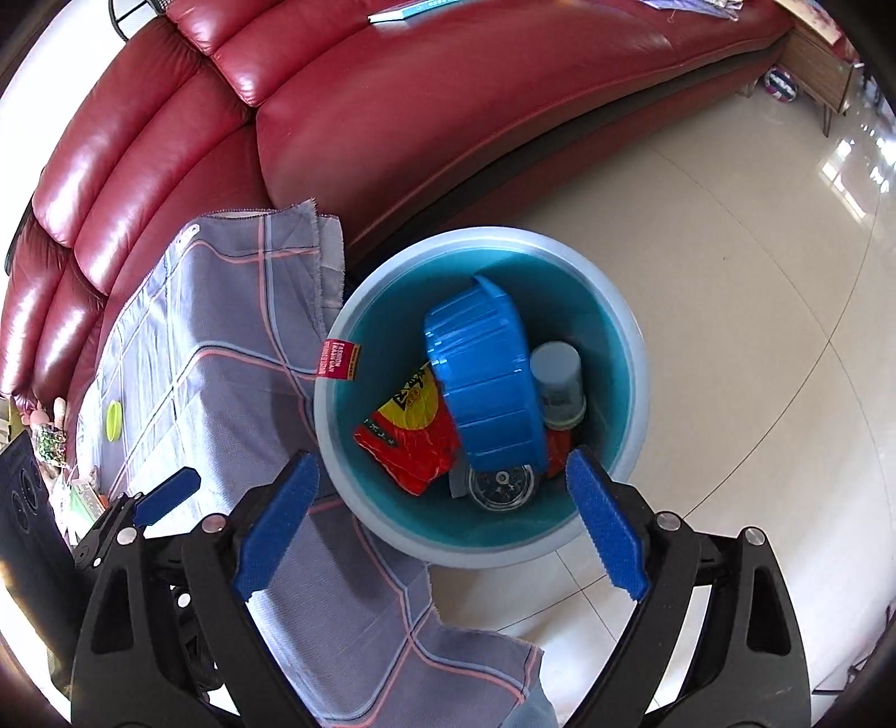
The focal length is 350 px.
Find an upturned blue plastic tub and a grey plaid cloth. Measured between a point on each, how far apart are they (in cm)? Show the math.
Upturned blue plastic tub: at (484, 386), depth ≈ 21.0 cm
Grey plaid cloth: at (223, 392), depth ≈ 23.5 cm
Offset across the image ≈ 20.0 cm
Depth offset = 23.5 − 21.0 = 2.5 cm
Straight-line distance = √(offset across the image² + depth offset²) = √(20.0² + 2.5²) = 20.2 cm
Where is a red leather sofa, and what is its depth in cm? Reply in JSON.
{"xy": [448, 101], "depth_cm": 35.0}
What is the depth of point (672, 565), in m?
0.053
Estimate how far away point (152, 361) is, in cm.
28.2
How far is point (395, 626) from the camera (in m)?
0.227
